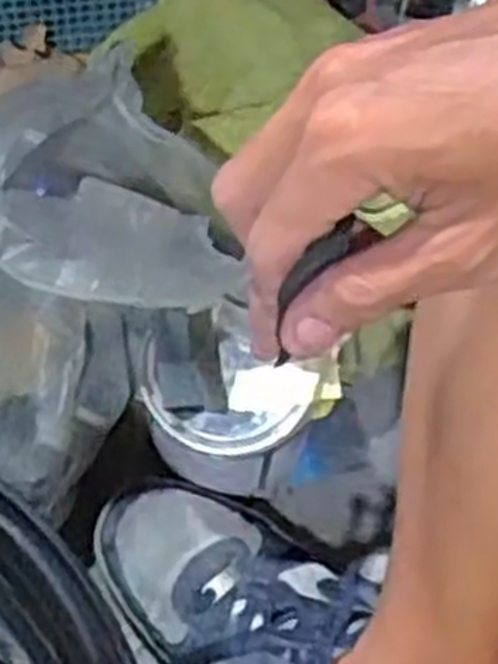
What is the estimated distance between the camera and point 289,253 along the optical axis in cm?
31.0

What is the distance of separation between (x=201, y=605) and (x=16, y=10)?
458mm

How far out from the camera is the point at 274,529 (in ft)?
2.197

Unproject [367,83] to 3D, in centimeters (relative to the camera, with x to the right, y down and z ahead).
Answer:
(3.2, -6.8, 28.1)

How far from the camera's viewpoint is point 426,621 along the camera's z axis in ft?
1.704

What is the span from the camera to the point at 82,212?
540mm

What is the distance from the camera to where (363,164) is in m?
0.281

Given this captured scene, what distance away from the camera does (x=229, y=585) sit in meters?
0.625

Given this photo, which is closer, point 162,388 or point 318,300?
point 318,300

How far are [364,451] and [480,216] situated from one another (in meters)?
0.466

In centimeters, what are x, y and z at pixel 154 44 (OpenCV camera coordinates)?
(-7.2, -22.0, 76.3)

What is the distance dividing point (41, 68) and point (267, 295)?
1.664 ft

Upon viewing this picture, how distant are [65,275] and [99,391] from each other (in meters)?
0.131

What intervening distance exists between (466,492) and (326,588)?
20.3 cm

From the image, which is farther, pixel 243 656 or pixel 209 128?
pixel 209 128

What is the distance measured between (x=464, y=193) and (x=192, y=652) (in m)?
0.407

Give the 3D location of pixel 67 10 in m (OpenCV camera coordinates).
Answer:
(-0.142, -0.252, 0.772)

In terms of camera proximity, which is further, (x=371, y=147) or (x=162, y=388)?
(x=162, y=388)

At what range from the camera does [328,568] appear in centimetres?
66.1

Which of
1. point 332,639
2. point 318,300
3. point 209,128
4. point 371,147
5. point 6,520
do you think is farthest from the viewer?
point 209,128

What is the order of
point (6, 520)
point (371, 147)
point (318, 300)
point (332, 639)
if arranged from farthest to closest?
point (332, 639)
point (6, 520)
point (318, 300)
point (371, 147)

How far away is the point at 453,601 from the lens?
50.7 cm

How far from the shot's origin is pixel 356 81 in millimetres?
284
